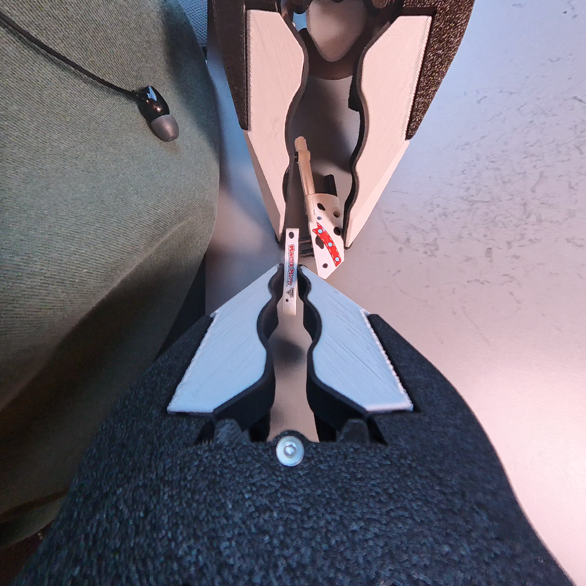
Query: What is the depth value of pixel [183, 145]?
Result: 5.4 inches.
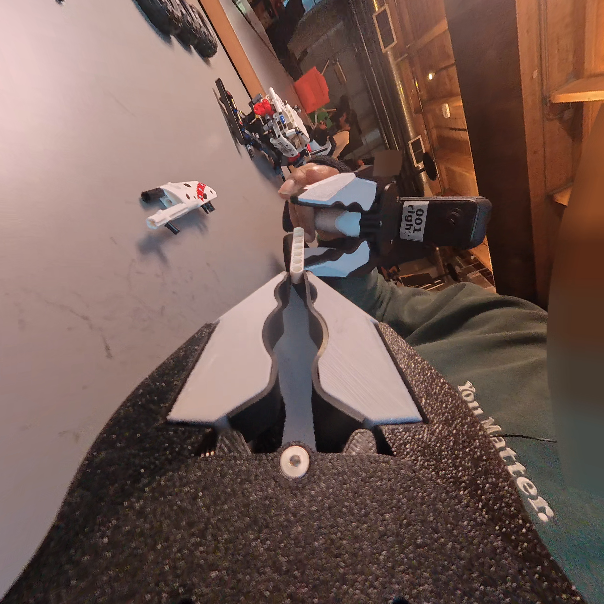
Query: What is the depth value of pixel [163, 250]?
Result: 6.7 inches.
